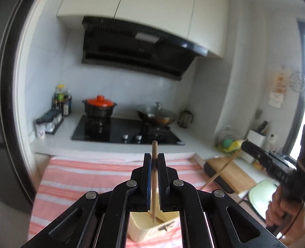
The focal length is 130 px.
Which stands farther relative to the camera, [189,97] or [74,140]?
[189,97]

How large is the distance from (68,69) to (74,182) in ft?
2.976

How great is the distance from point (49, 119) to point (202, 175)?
959mm

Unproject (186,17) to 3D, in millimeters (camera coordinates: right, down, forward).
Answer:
(234, -739, 664)

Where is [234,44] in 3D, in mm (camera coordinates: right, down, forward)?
(649, -635, 757)

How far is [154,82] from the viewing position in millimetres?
1175

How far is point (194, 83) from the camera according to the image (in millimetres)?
1249

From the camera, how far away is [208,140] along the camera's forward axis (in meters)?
1.030

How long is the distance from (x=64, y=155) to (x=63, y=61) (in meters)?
0.792

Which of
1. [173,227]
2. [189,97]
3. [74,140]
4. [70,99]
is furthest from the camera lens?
[189,97]

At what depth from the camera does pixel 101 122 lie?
33.42 inches

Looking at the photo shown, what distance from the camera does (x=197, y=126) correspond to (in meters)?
1.173

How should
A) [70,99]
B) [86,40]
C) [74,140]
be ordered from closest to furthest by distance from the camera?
[74,140]
[86,40]
[70,99]

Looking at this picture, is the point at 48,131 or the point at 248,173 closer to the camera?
the point at 48,131

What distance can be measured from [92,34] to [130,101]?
26.55 inches

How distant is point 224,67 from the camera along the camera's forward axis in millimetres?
879

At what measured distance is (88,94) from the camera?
101.7cm

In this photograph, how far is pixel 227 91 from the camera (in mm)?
867

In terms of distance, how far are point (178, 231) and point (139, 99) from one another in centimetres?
105.6

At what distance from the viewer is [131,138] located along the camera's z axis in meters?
0.835

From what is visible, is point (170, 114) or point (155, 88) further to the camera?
point (155, 88)

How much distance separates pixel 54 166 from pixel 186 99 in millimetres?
1286

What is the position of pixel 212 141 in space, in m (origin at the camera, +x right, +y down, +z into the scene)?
(0.488, 0.144, 0.990)
